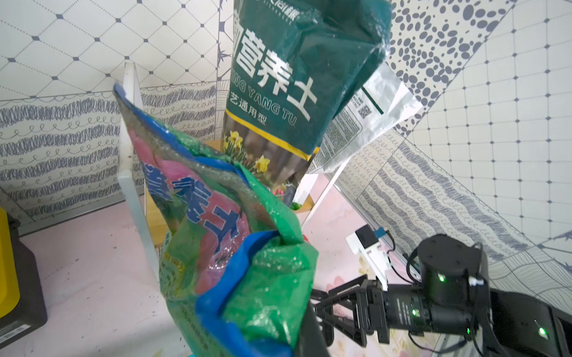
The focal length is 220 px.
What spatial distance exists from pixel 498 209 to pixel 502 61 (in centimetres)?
31.0

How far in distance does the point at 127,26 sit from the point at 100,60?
0.072 metres

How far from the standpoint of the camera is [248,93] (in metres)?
0.230

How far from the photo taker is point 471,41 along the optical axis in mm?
445

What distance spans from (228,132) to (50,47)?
1.006 ft

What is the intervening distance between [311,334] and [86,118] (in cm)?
53.7

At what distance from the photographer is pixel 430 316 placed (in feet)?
0.966

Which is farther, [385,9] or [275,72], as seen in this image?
[275,72]

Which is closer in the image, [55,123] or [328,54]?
[328,54]

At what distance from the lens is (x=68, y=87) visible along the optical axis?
362mm

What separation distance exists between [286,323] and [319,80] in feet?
0.545

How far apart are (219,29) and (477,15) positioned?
0.533 meters

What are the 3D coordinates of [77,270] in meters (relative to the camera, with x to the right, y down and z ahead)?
(-0.416, 0.173, 0.444)

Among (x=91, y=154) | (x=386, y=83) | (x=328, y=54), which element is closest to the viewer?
(x=328, y=54)

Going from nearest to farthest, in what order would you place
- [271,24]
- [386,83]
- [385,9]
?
1. [385,9]
2. [271,24]
3. [386,83]

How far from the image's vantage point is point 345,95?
0.170 m

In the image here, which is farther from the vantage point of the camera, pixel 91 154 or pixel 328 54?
pixel 91 154

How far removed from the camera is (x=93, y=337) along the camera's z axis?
0.395m

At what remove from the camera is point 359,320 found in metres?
0.298

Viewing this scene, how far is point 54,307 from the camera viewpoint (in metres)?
0.404

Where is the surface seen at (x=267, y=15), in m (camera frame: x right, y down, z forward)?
(-0.016, -0.139, 0.192)

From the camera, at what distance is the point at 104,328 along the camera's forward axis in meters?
0.406

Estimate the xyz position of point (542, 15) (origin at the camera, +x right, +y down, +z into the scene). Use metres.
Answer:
(0.454, -0.270, 0.365)
